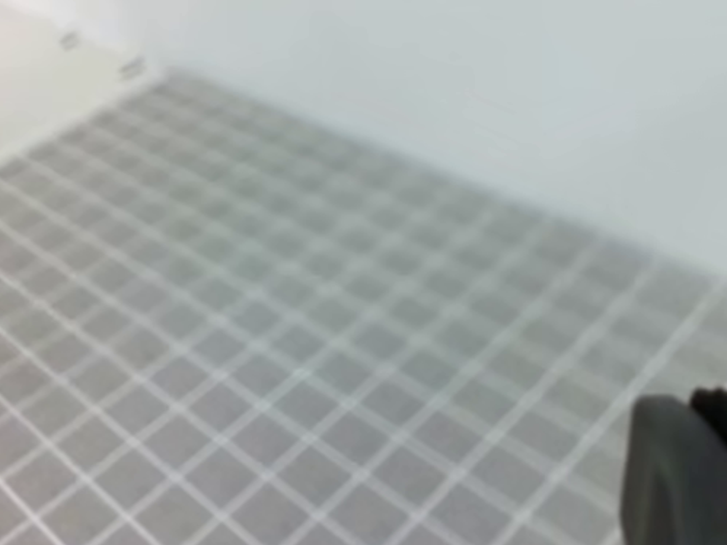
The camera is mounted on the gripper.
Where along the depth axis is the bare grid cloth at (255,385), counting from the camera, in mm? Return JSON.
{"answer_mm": 624}
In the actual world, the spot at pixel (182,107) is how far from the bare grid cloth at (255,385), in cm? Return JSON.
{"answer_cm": 45.4}
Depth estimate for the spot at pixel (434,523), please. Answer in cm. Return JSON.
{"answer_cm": 52.1}
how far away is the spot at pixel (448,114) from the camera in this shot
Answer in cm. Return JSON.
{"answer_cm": 74.3}
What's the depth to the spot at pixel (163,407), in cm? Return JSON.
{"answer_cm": 61.3}
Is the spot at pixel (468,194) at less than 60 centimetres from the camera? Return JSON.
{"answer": false}
